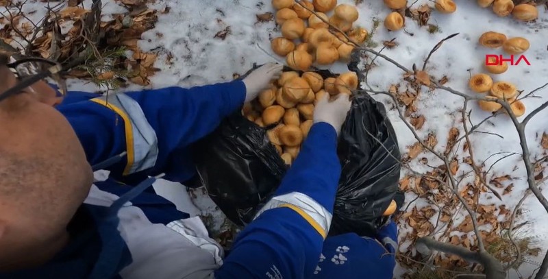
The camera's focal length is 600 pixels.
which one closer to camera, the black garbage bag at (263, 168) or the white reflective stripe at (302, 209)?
The white reflective stripe is the nearer one.

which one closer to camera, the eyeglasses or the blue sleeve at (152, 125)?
The eyeglasses is the nearer one.

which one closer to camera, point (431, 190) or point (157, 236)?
Point (157, 236) is the nearer one.

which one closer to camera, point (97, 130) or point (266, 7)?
Point (97, 130) is the nearer one.

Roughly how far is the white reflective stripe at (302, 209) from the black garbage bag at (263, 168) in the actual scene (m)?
Straight line: 0.38 meters.

